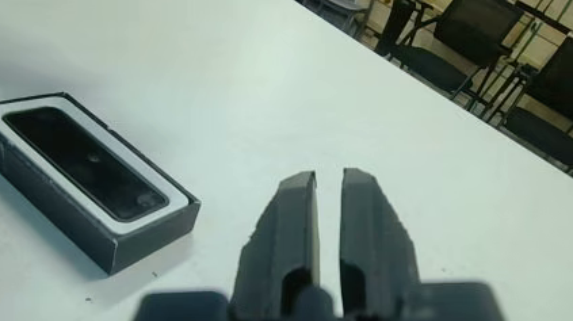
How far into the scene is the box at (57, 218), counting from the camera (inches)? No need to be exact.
7 inches
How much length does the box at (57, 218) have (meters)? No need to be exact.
0.11 meters
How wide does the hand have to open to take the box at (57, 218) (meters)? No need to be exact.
0.05 meters
